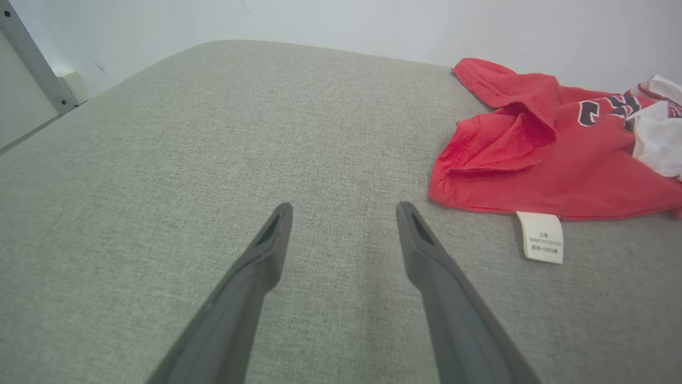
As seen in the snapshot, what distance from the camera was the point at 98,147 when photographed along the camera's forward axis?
0.199 meters

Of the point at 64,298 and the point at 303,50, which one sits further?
the point at 303,50

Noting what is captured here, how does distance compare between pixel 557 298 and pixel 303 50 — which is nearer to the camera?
pixel 557 298

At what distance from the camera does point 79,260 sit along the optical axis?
0.469 ft

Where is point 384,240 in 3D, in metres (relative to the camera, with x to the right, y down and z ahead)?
(0.026, 0.023, 0.160)

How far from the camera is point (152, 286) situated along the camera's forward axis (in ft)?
0.452

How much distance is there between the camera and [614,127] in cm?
21.5

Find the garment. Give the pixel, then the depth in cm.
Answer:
(544,154), 17.3 cm

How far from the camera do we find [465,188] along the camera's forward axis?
17.2 cm

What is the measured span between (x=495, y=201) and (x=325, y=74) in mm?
235

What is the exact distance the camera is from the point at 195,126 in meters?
0.218

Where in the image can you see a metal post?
[32,58]

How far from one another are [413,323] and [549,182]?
0.139 m

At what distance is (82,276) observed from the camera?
0.453ft

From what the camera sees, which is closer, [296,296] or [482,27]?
[296,296]

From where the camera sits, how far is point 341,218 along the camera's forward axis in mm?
168

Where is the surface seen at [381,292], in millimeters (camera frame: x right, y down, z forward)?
(22, 50, 143)

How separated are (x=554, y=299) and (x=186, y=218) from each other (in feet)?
0.746

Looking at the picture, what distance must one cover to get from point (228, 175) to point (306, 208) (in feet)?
0.210
